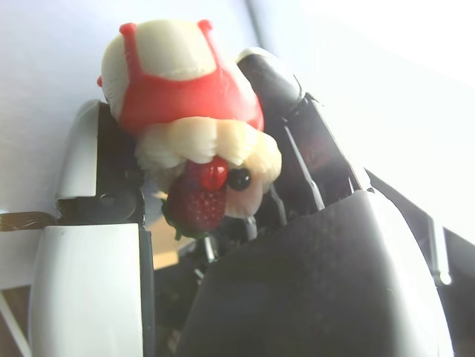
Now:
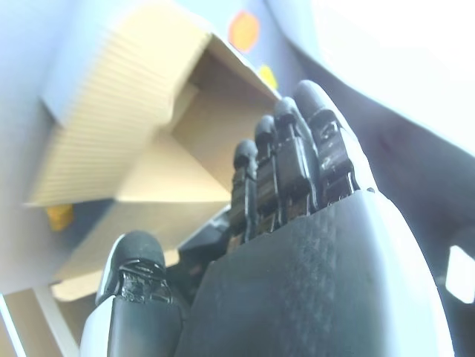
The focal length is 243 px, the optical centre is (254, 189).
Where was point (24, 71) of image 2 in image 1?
[100, 95]
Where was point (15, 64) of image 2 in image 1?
[96, 90]
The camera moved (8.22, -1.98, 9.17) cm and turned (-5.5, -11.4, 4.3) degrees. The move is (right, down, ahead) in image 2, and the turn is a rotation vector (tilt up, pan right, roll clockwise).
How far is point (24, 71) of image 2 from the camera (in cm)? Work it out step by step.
In image 1: (100, 95)
Lens distortion: too large to triangulate
Estimated depth ≈ 22.5 cm
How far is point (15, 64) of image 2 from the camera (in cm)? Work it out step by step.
In image 1: (96, 90)
Lens distortion: too large to triangulate
Estimated depth ≈ 21.8 cm
